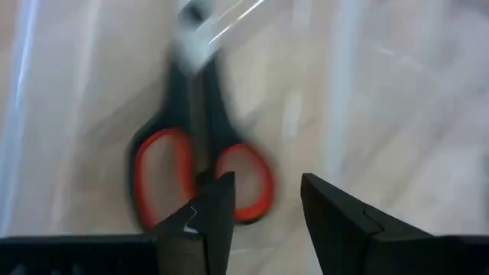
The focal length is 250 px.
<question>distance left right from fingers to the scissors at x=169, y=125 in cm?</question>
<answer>4.8 cm left.</answer>
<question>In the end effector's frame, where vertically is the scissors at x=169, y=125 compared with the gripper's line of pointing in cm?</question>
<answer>2.1 cm up.</answer>
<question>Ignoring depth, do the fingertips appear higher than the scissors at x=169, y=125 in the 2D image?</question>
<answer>No.</answer>
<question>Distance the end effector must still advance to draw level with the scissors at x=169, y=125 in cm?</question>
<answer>Approximately 1.9 cm.</answer>
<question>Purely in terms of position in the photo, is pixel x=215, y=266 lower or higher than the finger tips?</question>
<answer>Lower.</answer>
